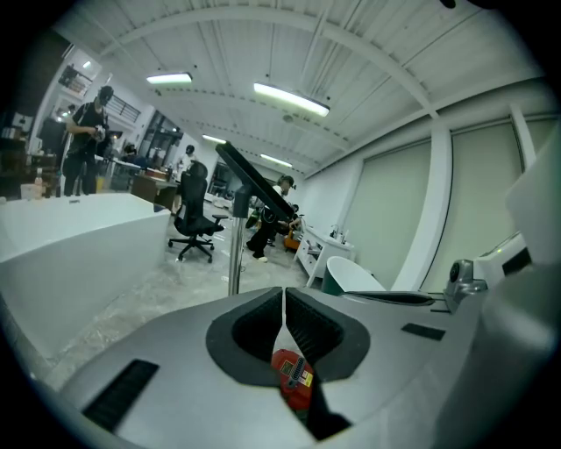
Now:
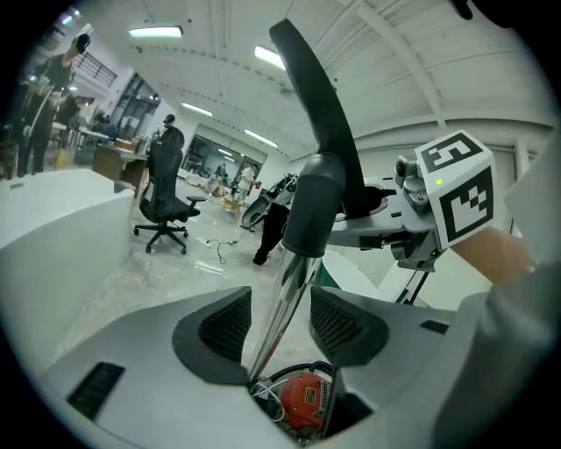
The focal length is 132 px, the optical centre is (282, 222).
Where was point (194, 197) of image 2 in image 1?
[218, 215]
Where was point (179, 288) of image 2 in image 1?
[203, 287]
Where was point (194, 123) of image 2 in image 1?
[215, 152]
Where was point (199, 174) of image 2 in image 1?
[224, 197]
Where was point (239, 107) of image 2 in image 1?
[253, 134]
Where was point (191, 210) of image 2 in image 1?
[216, 226]
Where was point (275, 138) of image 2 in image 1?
[289, 158]
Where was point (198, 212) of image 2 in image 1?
[222, 228]
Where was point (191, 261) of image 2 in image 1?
[215, 268]
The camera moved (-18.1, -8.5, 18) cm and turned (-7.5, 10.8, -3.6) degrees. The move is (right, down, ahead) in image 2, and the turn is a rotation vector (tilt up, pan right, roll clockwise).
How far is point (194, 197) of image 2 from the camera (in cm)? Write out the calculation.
In image 1: (218, 215)
Lens distortion: too large to triangulate
Depth ≈ 113.2 cm
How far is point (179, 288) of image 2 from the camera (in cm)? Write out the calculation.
In image 1: (203, 287)
Lens distortion: too large to triangulate
Depth ≈ 82.3 cm
